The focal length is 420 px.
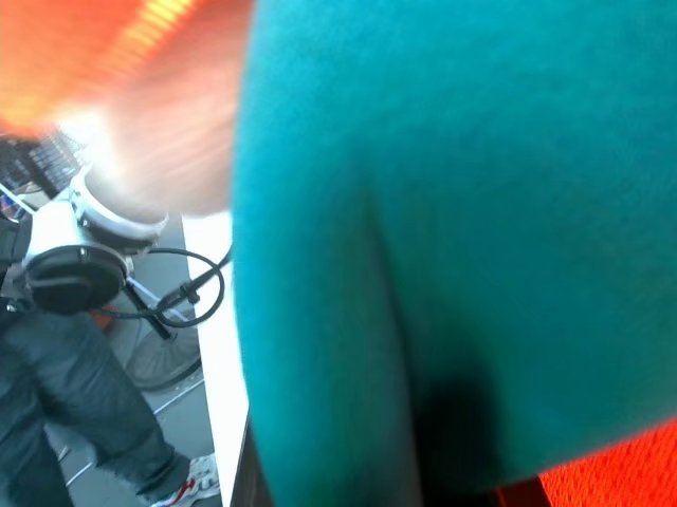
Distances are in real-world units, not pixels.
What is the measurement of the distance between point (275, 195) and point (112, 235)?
0.920 feet

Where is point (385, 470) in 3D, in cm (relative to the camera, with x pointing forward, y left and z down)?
(5.7, -0.7, 3.0)

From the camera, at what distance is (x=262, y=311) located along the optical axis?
0.056m

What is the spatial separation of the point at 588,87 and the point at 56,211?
0.334m

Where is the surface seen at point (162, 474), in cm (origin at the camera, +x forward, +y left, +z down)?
(91.5, 37.8, 49.2)

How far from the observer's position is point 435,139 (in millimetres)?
54

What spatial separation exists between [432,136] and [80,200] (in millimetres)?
300

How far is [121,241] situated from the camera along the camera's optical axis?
29.6cm

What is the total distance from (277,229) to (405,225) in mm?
17

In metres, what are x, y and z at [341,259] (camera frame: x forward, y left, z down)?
(0.054, -0.001, 0.001)

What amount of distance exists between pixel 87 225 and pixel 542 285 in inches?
12.13

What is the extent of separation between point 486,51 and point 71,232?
0.308 meters

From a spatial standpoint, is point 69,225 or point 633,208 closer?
point 633,208

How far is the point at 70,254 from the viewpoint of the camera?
0.281 meters

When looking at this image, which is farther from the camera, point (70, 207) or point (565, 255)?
point (70, 207)

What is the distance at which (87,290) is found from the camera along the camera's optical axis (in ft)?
0.961

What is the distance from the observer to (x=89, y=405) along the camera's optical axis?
775 mm

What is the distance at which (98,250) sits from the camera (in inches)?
11.35

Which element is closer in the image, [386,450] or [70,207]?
[386,450]

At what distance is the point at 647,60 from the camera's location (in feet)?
0.167

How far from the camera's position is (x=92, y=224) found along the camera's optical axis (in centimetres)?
28.8
